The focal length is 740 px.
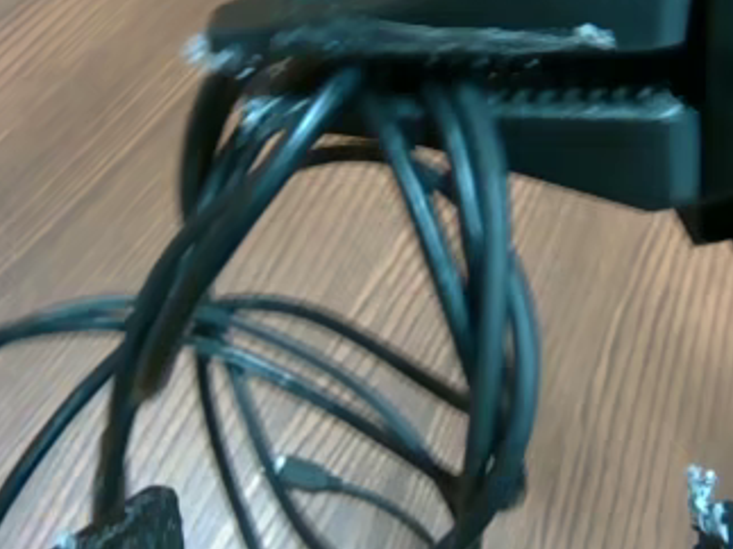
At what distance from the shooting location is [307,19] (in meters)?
0.115

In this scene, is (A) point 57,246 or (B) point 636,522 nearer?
(B) point 636,522

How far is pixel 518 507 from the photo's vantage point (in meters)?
0.435

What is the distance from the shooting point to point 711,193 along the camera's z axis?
0.110 meters

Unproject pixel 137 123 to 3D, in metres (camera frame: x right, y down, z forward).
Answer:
(-0.170, -0.113, 0.576)

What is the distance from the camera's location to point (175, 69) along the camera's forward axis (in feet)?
1.991

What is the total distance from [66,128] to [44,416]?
22.4 cm

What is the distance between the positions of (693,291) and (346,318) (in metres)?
0.253

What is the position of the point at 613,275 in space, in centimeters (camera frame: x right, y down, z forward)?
(18.1, 0.1, 52.2)

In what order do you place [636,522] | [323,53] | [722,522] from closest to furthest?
[722,522], [323,53], [636,522]

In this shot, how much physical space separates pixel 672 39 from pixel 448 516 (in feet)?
1.240

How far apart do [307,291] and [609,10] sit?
420 mm

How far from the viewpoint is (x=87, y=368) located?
47.3 centimetres

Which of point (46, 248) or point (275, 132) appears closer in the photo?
point (275, 132)

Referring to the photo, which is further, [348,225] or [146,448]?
[348,225]

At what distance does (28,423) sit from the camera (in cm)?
45.5

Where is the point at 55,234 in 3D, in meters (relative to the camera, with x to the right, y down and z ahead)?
(-0.207, -0.027, 0.522)

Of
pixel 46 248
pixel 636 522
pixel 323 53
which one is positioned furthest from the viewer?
pixel 46 248

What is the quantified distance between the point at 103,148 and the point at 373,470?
309 millimetres

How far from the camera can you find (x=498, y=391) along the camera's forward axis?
0.113 m

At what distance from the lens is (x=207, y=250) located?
12.2 centimetres

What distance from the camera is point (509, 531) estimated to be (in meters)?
0.427
